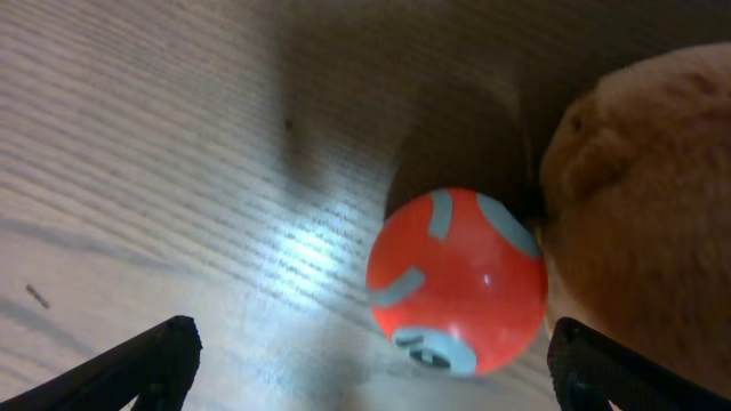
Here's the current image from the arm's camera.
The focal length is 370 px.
distance from the surface at (464, 222) to the surface at (215, 331) ... 0.131 m
depth of the surface at (249, 345) ... 0.174 m
depth to the surface at (150, 332) ... 0.082 m
the surface at (652, 255) to the surface at (475, 207) dist ... 0.044 m
